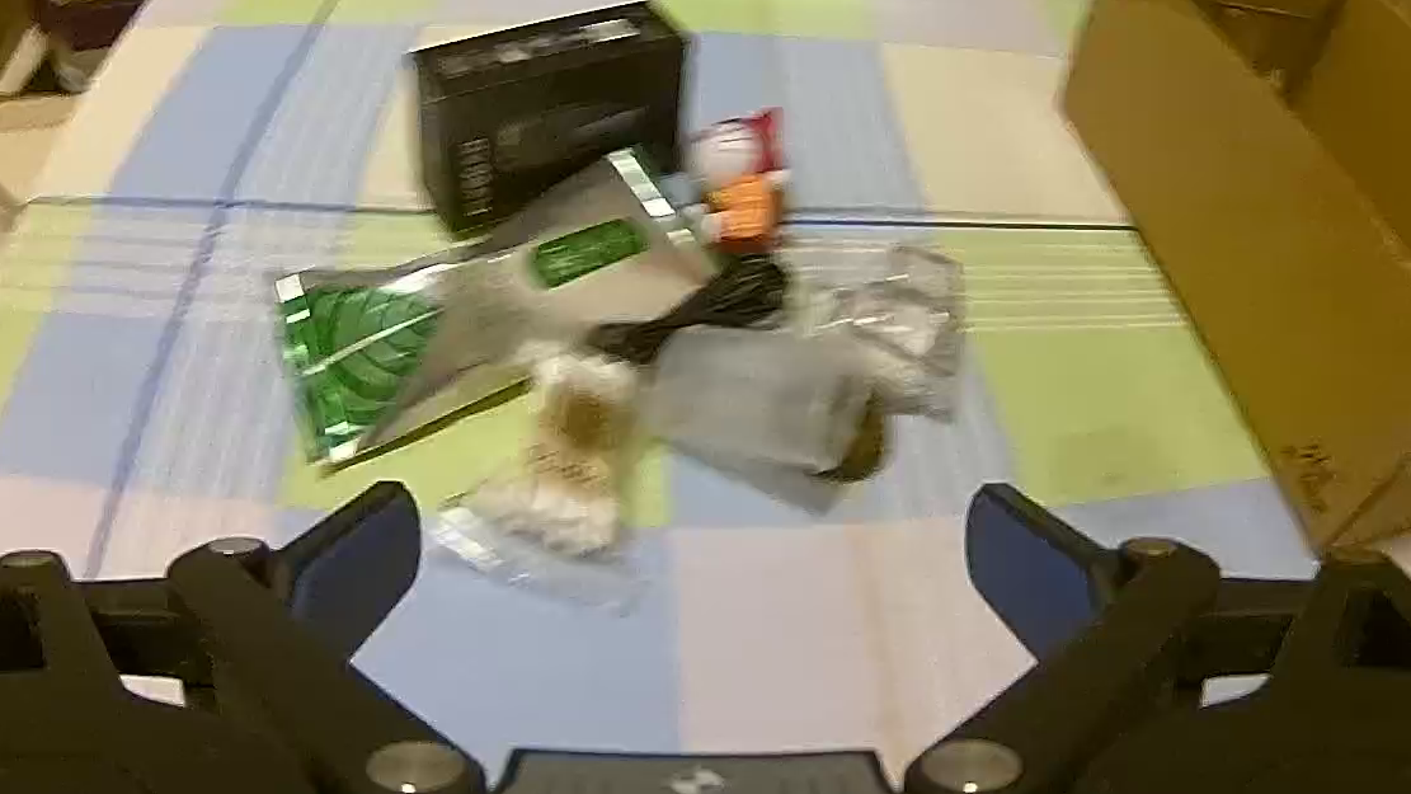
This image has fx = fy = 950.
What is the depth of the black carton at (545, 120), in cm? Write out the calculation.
True span ≈ 13.0 cm
Edges: (417, 149), (684, 90)
Span in pixels = √((684 - 417)² + (149 - 90)²) = 273 px
Depth = focal length · true span / span in pixels = 950 · 13.0 / 273 = 45.2 cm
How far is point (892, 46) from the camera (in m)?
0.606
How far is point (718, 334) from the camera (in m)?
0.372
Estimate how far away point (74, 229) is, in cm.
41.9
